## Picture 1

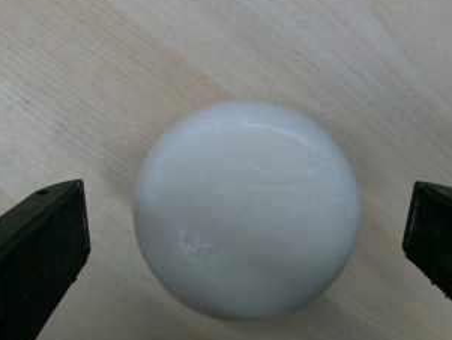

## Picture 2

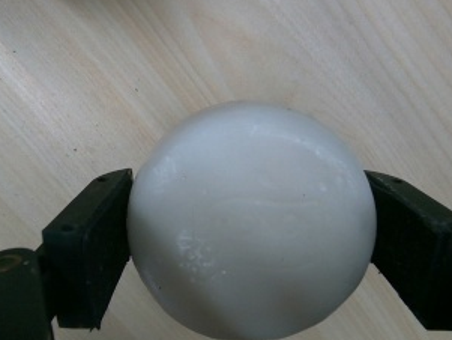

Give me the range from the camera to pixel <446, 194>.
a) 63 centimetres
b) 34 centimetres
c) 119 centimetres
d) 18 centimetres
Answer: d
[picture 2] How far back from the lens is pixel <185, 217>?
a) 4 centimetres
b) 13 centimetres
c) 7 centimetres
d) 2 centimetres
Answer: c
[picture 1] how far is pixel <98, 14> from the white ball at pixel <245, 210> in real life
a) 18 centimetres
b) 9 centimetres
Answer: b
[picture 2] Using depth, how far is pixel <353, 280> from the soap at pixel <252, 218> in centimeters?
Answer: 3 centimetres.
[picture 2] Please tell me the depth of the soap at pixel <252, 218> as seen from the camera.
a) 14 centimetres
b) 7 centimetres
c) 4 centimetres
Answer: b
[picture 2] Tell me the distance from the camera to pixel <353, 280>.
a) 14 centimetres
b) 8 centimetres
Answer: b
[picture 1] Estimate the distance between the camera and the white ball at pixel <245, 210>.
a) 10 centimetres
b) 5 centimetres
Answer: a
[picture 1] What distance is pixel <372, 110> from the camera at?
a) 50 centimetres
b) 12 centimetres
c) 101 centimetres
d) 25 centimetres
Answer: b
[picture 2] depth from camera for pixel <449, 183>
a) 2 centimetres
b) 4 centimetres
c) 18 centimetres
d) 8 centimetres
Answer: c
